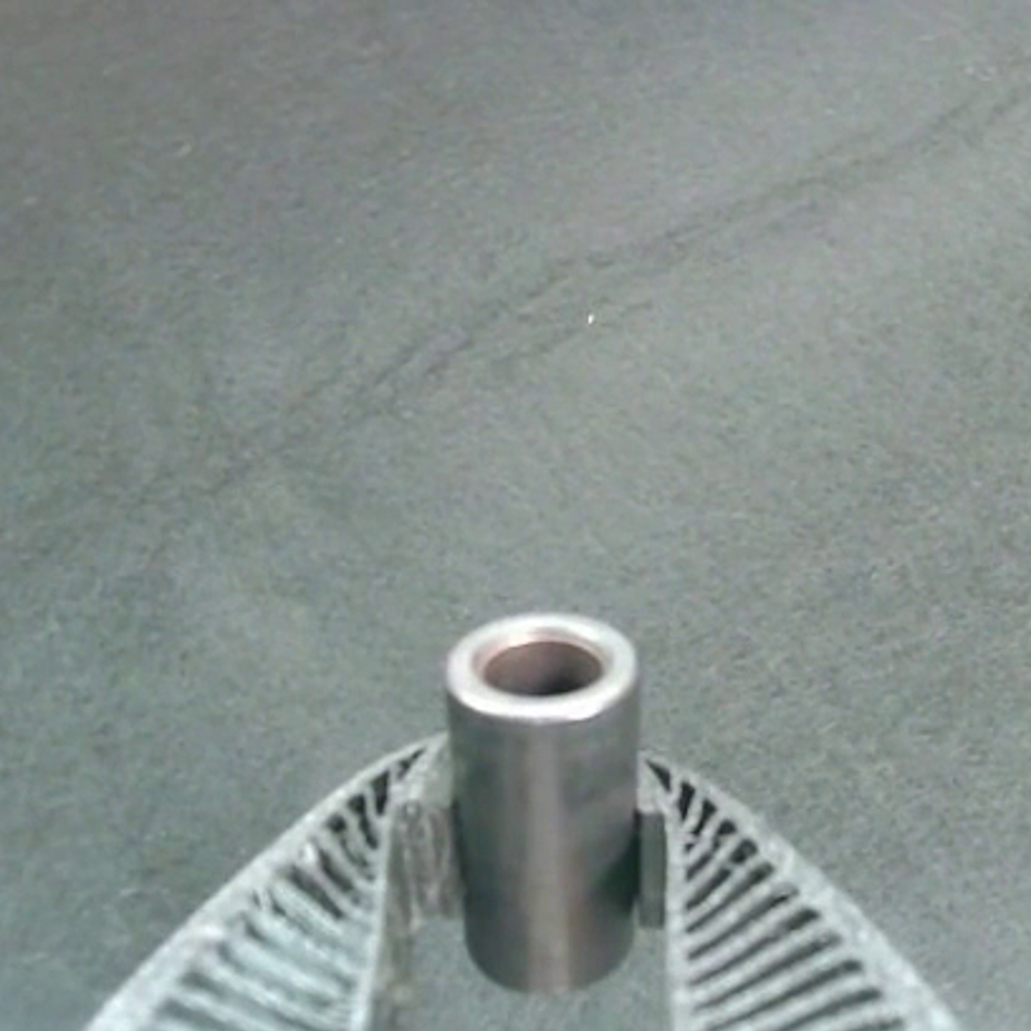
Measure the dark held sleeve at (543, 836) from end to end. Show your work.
True span: about 4.0 cm
Endpoints: (543, 615), (543, 991)
Apparent span = 991 - 615 = 376 px
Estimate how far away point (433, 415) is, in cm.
23.3
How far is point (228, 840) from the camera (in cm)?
18.7
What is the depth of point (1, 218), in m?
0.259
